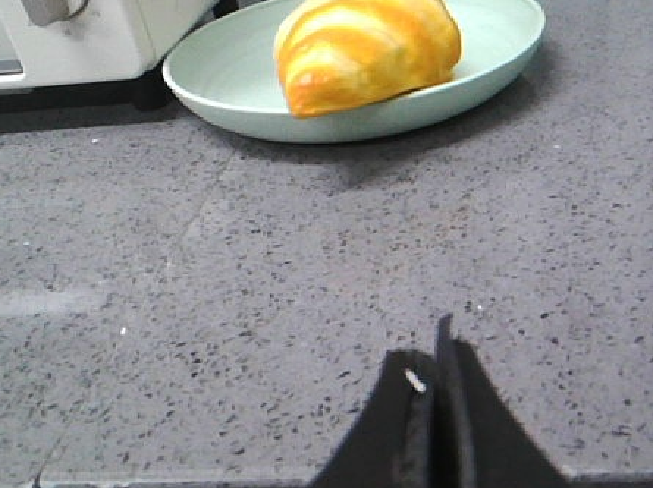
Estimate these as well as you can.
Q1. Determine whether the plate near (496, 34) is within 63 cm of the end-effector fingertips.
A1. Yes.

